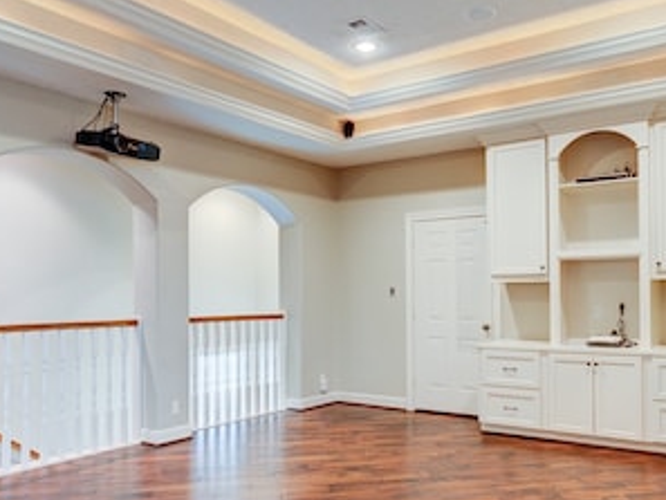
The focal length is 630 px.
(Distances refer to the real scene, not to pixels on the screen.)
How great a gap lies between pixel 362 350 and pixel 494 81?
130 inches

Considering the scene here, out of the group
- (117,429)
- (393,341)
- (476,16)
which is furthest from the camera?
(393,341)

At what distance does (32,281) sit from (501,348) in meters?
4.97

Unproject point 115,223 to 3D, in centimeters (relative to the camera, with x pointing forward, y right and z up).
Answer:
(780, -251, 28)

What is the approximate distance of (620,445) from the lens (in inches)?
185

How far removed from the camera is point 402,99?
5.75 meters

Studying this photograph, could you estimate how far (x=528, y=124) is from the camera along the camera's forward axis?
5.41 meters

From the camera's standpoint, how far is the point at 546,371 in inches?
202

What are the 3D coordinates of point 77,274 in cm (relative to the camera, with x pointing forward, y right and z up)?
(743, -281, -31)

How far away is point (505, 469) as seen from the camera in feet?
14.1

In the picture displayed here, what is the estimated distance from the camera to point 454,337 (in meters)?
6.37

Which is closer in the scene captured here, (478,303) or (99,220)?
(478,303)

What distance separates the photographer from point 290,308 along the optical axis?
22.6 ft

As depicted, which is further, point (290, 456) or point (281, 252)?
point (281, 252)

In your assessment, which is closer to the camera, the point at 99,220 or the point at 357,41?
the point at 357,41

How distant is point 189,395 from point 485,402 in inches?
104

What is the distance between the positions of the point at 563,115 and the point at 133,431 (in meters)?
4.47

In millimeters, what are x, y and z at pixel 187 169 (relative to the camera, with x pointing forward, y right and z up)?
(5691, -1221, 673)

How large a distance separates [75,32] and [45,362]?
2.38m

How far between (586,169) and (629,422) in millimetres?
2244

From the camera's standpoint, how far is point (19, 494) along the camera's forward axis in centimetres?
417

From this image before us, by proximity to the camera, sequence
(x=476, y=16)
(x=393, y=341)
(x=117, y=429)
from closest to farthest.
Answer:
1. (x=476, y=16)
2. (x=117, y=429)
3. (x=393, y=341)

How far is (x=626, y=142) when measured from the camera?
529 cm
